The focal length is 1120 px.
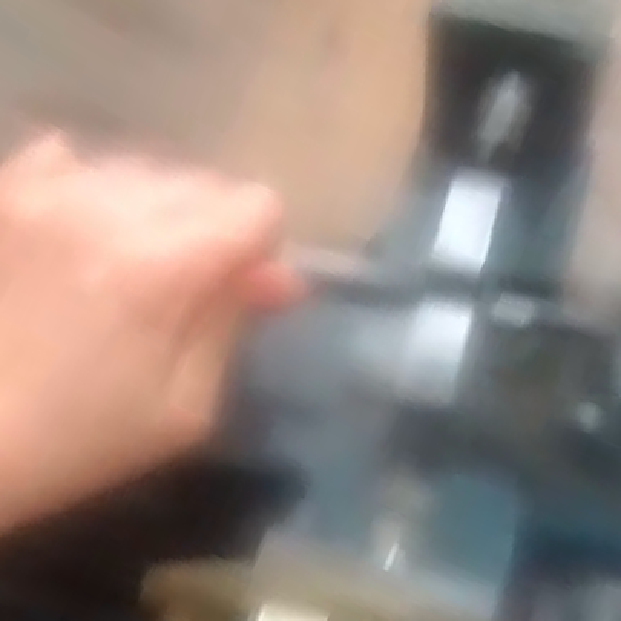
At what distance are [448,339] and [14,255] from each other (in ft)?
0.378

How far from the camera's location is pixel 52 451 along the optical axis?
11.18 inches

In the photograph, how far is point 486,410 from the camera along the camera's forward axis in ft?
1.091

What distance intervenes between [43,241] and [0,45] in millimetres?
331

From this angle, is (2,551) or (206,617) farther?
(2,551)

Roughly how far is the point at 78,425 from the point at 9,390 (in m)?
0.019

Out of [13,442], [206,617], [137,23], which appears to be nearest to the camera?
[206,617]

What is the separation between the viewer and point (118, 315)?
28.6 centimetres

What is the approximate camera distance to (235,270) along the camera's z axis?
0.304 m

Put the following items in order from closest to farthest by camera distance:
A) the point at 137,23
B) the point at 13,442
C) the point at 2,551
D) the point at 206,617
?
the point at 206,617 < the point at 13,442 < the point at 2,551 < the point at 137,23

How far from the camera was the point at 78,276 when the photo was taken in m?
0.282

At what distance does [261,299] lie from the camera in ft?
1.020

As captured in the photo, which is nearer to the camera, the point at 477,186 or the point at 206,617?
the point at 206,617

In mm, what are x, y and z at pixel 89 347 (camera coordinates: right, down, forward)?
(-55, 9, 282)

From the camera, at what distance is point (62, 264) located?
0.287 m

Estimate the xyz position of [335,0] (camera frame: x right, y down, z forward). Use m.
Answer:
(0.012, -0.145, 0.535)

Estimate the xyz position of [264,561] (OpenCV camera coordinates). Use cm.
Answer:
(-1.0, 5.7, 25.0)

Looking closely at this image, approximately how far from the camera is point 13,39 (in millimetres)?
587

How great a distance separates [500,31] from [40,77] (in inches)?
12.29

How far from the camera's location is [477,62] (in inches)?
13.51

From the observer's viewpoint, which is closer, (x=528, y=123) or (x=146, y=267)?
(x=146, y=267)
